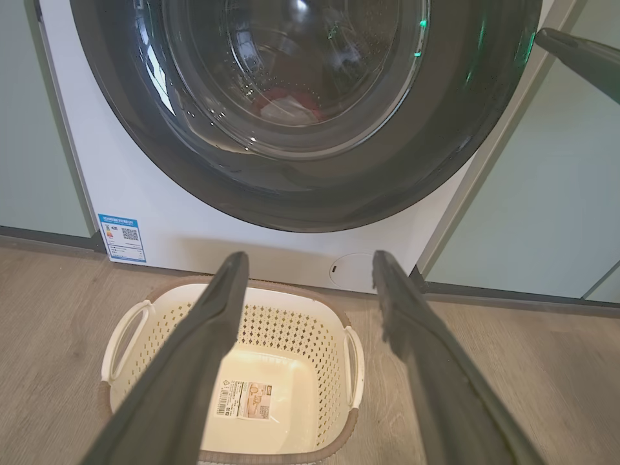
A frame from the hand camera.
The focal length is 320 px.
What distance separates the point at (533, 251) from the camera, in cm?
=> 61 centimeters
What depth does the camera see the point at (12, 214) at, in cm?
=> 57 centimeters
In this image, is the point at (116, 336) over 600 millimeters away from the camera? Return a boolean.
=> false
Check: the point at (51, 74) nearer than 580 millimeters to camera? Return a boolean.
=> true
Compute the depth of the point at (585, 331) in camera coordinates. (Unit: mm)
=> 756 millimeters
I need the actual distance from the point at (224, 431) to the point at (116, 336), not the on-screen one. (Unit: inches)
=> 8 inches
